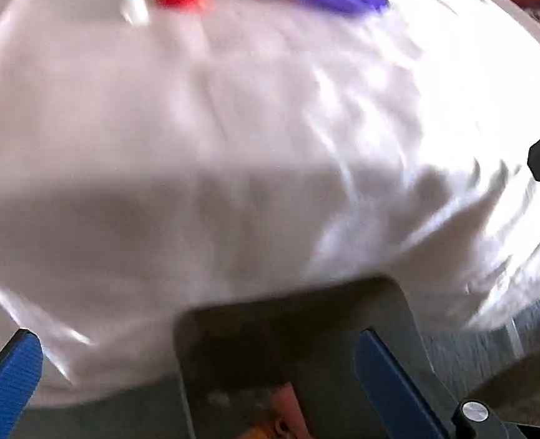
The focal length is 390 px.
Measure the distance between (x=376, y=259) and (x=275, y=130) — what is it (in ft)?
0.45

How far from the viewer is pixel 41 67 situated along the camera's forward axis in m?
0.14

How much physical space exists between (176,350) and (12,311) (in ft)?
0.35

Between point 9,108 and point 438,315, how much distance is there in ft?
1.32

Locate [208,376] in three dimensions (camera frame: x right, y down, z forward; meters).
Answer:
(-0.065, 0.179, 0.411)

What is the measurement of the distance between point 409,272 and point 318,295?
0.08m

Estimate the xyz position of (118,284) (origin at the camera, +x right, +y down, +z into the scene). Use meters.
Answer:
(-0.072, 0.032, 0.173)

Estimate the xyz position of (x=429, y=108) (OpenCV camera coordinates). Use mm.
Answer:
(84, -56, 182)

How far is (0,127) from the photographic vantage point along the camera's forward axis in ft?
0.38

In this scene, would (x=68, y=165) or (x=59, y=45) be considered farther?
(x=59, y=45)

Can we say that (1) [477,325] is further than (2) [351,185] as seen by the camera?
Yes

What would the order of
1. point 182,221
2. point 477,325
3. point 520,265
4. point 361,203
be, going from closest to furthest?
point 182,221 < point 361,203 < point 520,265 < point 477,325

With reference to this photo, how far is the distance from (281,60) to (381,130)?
0.06 meters

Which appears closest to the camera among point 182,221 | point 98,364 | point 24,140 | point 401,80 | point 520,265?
point 24,140

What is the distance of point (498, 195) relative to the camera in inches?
7.87

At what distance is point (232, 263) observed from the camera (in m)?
0.19

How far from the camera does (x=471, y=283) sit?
32.2cm

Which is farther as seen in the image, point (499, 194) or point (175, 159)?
point (499, 194)

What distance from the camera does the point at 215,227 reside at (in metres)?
0.15

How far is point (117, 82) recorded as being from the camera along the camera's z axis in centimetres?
14.3

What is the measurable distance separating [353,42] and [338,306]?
0.19 m

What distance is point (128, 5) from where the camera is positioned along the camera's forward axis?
0.602 ft

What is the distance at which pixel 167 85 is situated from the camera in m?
0.15
